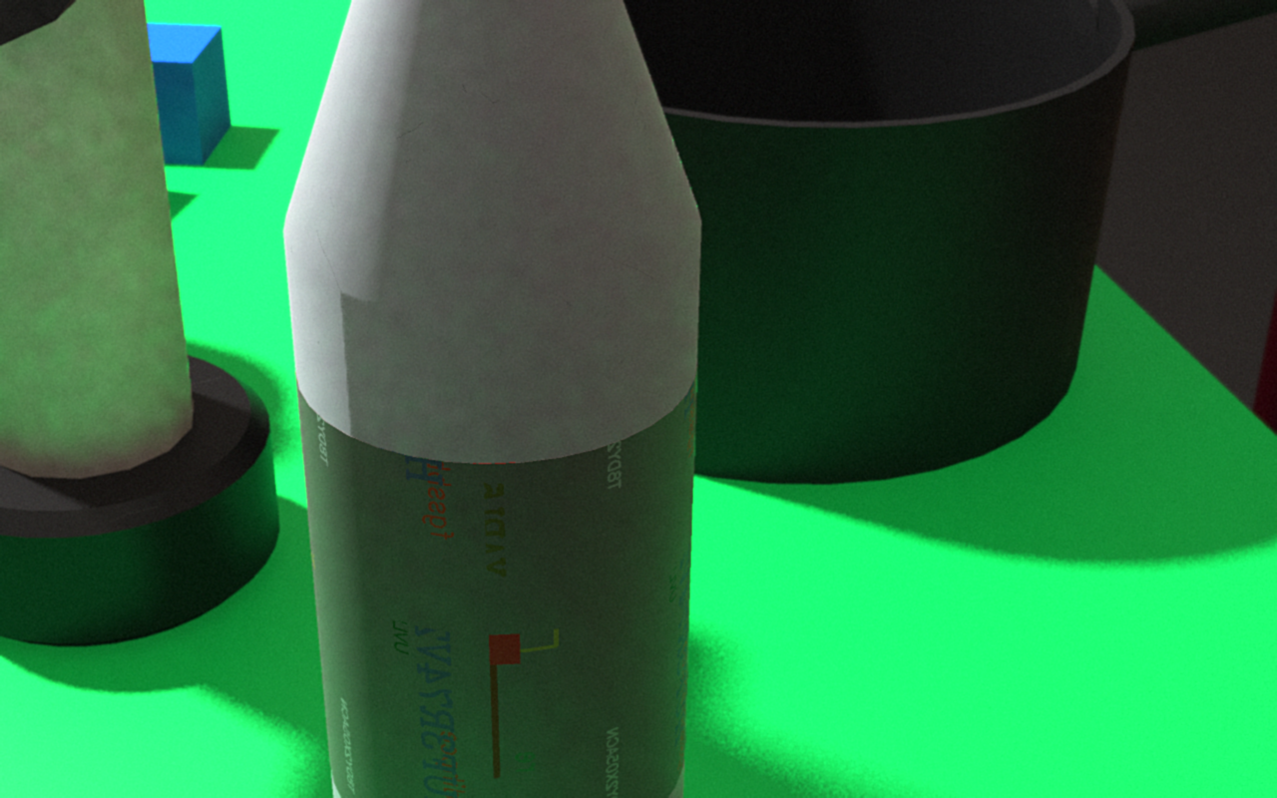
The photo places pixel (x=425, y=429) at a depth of 0.26 meters.
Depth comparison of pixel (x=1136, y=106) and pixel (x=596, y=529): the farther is pixel (x=1136, y=106).
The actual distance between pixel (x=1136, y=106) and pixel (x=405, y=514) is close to 2.52 meters.
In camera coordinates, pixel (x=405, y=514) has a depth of 0.27 meters.
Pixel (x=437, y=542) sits 0.27 meters from the camera.
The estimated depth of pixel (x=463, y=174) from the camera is 0.25 meters.
